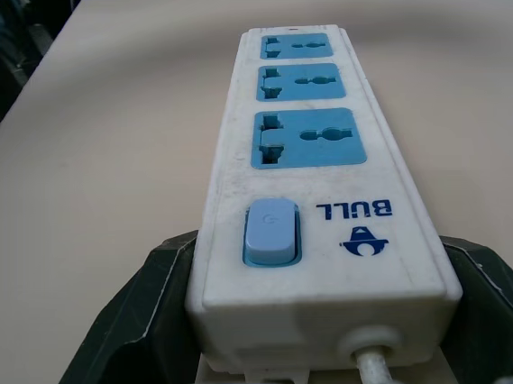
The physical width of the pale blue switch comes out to 10 mm.
